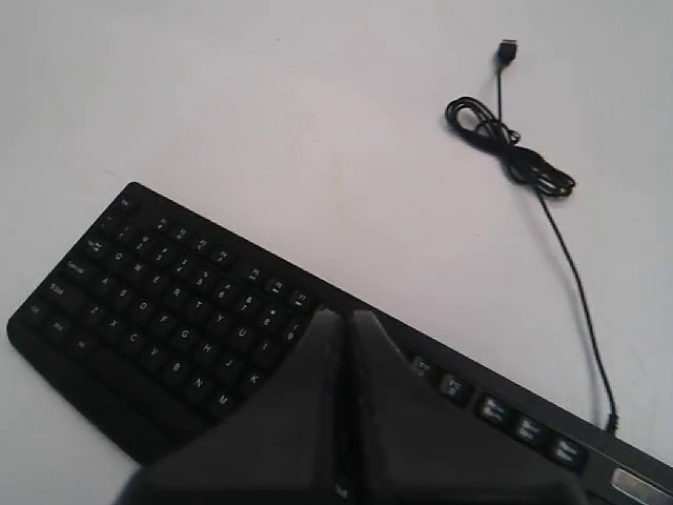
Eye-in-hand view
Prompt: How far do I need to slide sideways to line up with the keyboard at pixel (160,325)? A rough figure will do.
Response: left by 11 centimeters

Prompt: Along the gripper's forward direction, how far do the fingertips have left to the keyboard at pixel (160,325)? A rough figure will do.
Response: 19 centimeters

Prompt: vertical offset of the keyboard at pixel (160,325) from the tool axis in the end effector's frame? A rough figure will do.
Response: down by 10 centimeters

